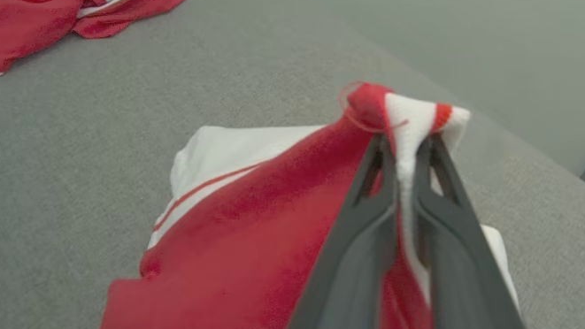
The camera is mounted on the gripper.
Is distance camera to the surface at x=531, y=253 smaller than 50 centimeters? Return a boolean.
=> true
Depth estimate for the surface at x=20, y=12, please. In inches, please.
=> 15.9 inches
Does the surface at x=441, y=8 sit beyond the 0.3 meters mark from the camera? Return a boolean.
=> true
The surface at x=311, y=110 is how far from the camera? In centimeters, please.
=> 38.1 centimeters
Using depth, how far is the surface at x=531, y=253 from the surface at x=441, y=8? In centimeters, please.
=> 56.8 centimeters
